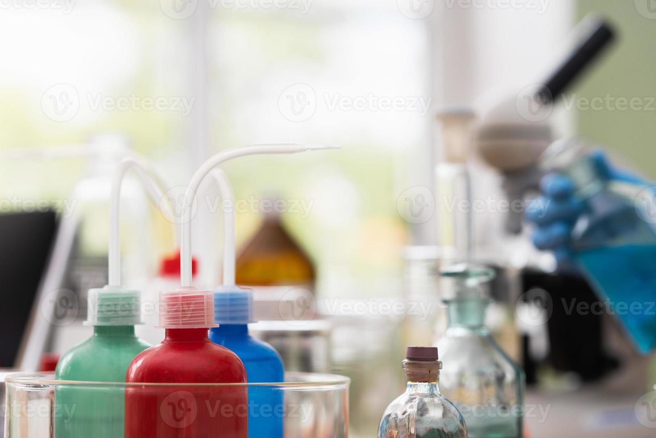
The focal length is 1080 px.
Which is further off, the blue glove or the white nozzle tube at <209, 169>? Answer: The blue glove is deeper.
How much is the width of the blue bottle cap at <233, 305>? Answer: About 3.0 cm, judging by the image.
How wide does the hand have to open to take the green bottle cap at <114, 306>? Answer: 3.1 cm wide.
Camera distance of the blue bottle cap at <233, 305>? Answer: It's about 64.4 cm away.
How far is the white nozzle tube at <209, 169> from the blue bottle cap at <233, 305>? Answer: I get 8.2 cm.
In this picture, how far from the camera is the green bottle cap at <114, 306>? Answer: The green bottle cap at <114, 306> sits about 62.5 cm away.
